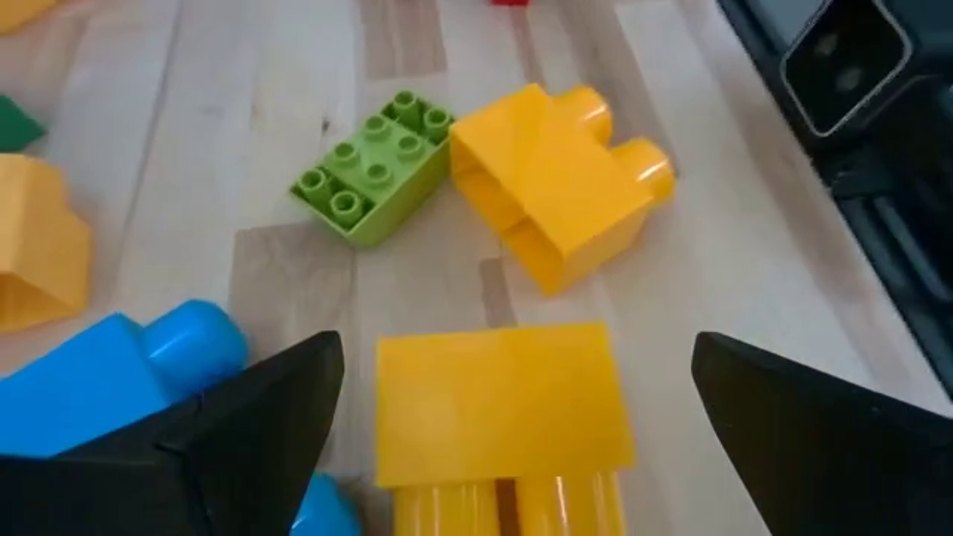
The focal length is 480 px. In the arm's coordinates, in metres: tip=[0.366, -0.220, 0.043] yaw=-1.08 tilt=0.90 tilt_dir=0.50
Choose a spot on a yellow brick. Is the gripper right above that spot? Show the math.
Yellow brick: at (499, 402)
Going straight down, the gripper lands at: (519, 385)
Error right in the picture ≈ -0.005 m
Error up in the picture ≈ -0.004 m
Picture right, in the arm's axes = (cos(yaw), sin(yaw)) = (cos(-1.08), sin(-1.08)) = (0.471, -0.882)
Picture up, in the arm's axes = (-sin(yaw), cos(yaw)) = (0.882, 0.471)
Move = error right × picture right + error up × picture up = -0.005 × (0.471, -0.882) + (-0.004) × (0.882, 0.471) = (-0.006, 0.003) m
Goal = tip + move = (0.366, -0.220) + (-0.006, 0.003) = (0.360, -0.217) m
Distance to move = √((-0.006)² + 0.003²) = 0.007 m
Lined up (within 0.02 m)? 0.007 < 0.02, so yes
